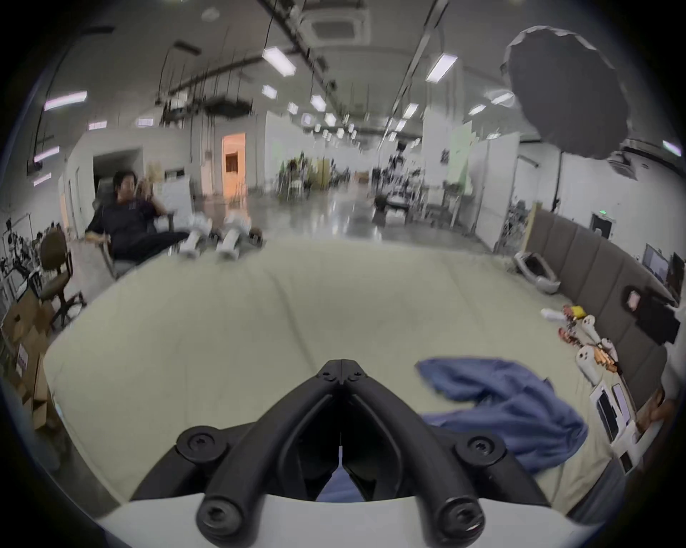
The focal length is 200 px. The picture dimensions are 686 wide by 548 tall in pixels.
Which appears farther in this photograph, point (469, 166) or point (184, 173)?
point (184, 173)

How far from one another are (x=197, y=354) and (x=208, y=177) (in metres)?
7.515

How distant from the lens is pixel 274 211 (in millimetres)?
4078

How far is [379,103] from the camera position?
5342 mm

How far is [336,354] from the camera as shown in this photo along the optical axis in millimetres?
370

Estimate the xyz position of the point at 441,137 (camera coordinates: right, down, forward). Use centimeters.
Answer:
(273.3, -382.5, 435.2)

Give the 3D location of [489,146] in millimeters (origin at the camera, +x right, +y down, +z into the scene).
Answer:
(2401, -2104, 2299)

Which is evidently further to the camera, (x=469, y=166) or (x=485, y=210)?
(x=469, y=166)

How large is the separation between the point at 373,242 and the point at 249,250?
57.0 centimetres

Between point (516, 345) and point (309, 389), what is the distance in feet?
1.870

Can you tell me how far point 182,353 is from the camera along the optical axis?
31.5 cm

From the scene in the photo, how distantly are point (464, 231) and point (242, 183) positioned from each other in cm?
673.7

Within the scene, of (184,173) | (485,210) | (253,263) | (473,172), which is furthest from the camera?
(184,173)

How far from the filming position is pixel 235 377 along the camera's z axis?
0.296m

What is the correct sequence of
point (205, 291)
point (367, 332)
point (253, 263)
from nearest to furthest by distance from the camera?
point (367, 332)
point (205, 291)
point (253, 263)

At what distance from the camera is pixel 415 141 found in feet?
18.595

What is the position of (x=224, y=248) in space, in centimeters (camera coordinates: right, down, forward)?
(-45.8, -10.3, 70.1)

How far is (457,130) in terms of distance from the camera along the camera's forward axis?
301.6 centimetres

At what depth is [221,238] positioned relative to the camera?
2.807 ft

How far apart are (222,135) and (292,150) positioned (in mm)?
2605

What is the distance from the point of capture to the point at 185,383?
0.258m

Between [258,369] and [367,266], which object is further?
[367,266]

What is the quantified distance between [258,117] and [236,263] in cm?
727.6
